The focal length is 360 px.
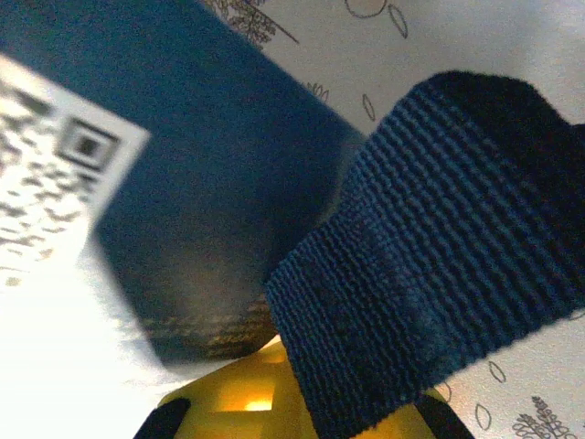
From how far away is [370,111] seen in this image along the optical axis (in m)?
0.07

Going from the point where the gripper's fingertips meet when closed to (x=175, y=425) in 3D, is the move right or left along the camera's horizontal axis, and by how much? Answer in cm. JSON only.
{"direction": "left", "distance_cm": 2.0}

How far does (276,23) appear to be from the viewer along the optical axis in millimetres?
78

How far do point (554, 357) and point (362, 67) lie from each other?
2.82 inches

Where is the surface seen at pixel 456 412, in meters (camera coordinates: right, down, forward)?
(0.038, 0.045, 0.082)

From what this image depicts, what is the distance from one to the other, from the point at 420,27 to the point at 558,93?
0.03 metres

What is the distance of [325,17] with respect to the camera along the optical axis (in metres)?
0.07

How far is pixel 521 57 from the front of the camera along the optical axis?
2.52 inches

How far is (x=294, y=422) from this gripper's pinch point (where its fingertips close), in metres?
0.03

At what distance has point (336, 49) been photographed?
0.07m

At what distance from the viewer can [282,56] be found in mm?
79

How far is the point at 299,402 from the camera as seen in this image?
0.06 m

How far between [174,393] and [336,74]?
0.231ft

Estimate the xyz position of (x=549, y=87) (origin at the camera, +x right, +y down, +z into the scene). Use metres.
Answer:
(0.046, -0.024, 0.064)

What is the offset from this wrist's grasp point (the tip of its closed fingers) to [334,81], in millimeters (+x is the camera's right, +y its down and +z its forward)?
(7, -65, -17)

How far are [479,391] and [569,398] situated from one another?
0.055 feet

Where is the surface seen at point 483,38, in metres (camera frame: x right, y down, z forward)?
(0.035, -0.033, 0.065)

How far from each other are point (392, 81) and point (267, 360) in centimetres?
6.5

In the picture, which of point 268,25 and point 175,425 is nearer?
point 175,425

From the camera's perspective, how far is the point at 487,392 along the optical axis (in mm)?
79

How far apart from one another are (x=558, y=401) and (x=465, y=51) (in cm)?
7.4

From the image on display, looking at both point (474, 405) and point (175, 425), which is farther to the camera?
point (474, 405)

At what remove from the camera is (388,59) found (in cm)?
7.2
